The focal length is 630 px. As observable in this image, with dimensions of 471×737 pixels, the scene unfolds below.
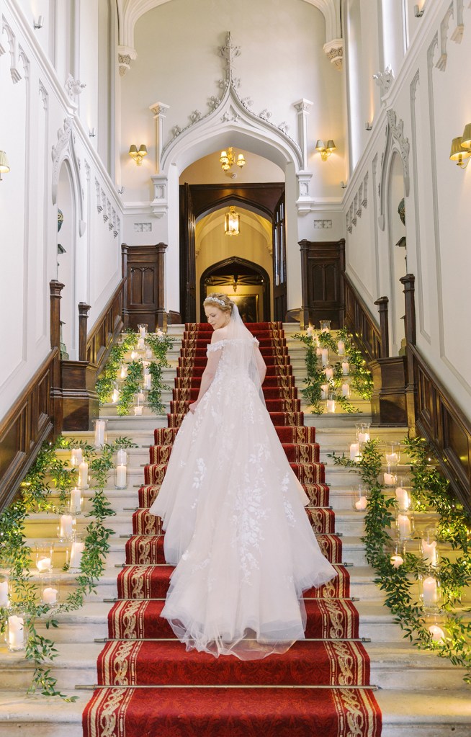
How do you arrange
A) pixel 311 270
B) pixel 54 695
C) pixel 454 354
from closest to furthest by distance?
pixel 54 695
pixel 454 354
pixel 311 270

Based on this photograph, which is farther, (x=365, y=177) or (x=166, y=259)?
(x=166, y=259)

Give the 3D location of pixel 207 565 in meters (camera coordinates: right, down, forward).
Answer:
(-0.14, 0.99, 3.20)

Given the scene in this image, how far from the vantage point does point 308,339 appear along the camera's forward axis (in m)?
8.27

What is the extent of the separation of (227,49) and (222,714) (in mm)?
10570

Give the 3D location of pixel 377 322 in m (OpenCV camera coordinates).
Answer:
(1.76, -0.57, 7.83)

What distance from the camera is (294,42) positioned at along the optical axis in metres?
10.9

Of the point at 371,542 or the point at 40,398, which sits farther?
the point at 40,398

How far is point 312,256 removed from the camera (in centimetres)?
1052

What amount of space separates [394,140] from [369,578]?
15.7ft

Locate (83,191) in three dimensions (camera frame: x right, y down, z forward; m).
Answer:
(-1.88, -2.19, 7.86)

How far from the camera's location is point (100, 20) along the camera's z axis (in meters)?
9.59

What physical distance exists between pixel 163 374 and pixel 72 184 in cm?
246

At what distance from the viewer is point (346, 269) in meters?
10.3

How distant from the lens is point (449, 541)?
12.6 ft

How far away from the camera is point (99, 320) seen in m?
8.35

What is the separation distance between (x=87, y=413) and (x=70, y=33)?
470 cm

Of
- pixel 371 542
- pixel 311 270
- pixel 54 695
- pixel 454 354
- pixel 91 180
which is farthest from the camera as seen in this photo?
pixel 311 270

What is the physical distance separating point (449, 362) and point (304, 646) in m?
2.50

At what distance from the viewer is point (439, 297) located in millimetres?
5148

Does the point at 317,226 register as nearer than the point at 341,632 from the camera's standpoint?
No

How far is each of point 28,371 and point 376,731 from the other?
149 inches

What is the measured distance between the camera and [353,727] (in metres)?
2.87
